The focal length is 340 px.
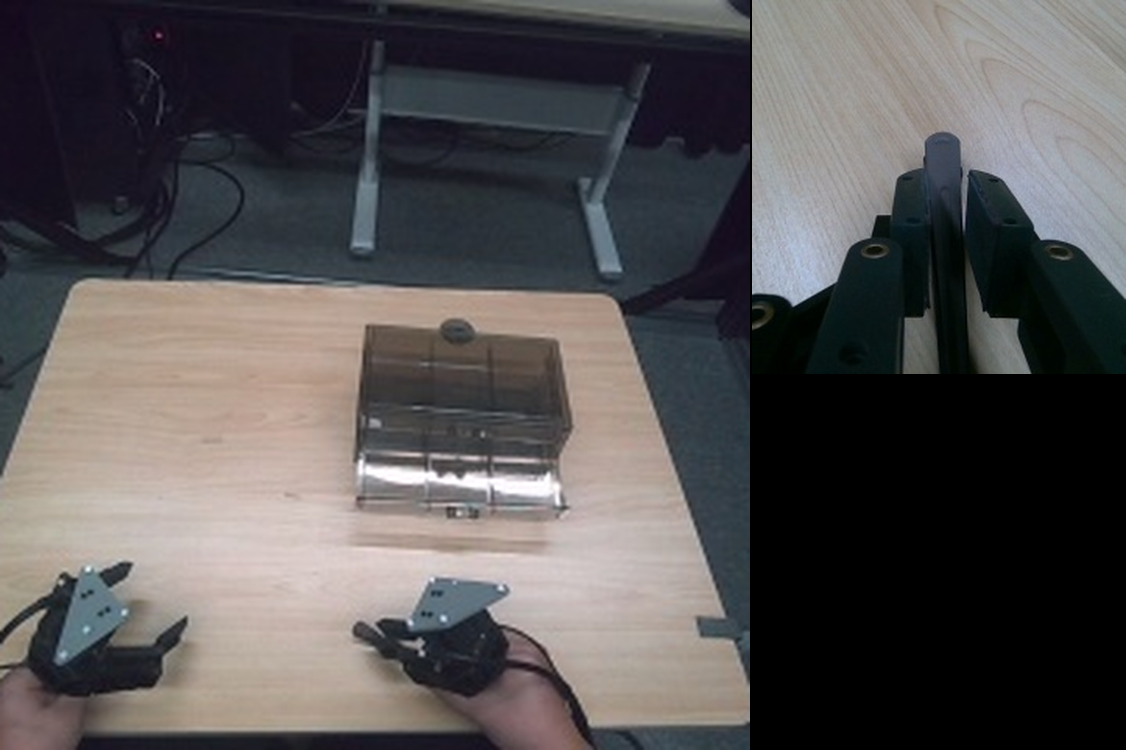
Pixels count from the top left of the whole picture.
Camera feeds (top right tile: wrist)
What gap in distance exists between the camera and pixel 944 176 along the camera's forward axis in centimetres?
9.7

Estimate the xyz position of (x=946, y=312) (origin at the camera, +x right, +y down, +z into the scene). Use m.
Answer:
(0.002, 0.033, 0.089)

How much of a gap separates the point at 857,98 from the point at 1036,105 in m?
0.075

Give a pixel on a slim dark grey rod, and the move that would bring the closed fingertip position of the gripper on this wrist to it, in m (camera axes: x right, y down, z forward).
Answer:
(944, 183), offset (-0.001, -0.008, -0.016)

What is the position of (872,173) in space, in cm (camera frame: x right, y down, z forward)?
(-2.5, -0.5, 12.4)

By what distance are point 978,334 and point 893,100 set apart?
0.096m

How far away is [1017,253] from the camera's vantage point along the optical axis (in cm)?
7.5

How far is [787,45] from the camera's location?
0.524 ft

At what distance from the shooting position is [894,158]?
0.127 m

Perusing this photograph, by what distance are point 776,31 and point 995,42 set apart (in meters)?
0.109

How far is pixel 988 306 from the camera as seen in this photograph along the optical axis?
0.079 m

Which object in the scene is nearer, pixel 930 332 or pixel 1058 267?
pixel 1058 267

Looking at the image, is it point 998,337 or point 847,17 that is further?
point 847,17

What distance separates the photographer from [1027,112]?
0.455ft

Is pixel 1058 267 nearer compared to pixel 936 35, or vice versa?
pixel 1058 267

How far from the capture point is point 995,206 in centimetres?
8.0

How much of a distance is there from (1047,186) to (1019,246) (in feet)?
0.177

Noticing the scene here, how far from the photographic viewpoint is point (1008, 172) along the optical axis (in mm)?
125
